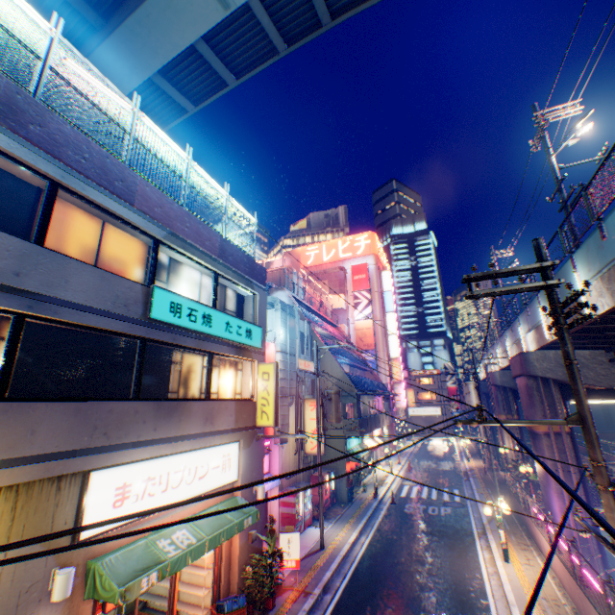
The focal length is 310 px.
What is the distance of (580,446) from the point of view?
3591 centimetres

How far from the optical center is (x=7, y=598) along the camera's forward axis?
17.3 ft

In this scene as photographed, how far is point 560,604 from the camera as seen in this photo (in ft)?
33.5

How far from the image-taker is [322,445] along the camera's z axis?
19.1 metres

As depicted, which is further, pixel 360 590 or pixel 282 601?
pixel 360 590

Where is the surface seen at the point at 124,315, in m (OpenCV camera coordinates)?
(-4.57, 0.20, 7.68)

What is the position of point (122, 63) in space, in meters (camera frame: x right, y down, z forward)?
(-9.28, -12.22, 15.42)

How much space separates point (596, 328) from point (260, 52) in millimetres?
21685

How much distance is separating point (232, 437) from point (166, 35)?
59.0 ft

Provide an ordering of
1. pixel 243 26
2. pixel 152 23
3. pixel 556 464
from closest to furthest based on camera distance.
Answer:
pixel 152 23, pixel 243 26, pixel 556 464

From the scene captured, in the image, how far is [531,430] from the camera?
1878 cm

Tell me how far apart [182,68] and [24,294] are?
17608 mm

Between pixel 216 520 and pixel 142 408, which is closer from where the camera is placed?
pixel 142 408

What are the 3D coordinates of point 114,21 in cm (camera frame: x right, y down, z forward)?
(-911, -1352, 1454)

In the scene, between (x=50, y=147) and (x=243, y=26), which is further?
(x=243, y=26)

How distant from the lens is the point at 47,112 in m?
6.63

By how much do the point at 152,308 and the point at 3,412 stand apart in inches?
145

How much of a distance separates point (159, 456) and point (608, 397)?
22986mm

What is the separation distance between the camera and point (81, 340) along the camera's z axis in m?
7.29

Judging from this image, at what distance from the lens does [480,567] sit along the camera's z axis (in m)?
13.0

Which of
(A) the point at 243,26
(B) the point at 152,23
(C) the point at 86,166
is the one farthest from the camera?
(A) the point at 243,26

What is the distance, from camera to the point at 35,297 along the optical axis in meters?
5.99

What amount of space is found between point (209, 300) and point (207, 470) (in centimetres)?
577
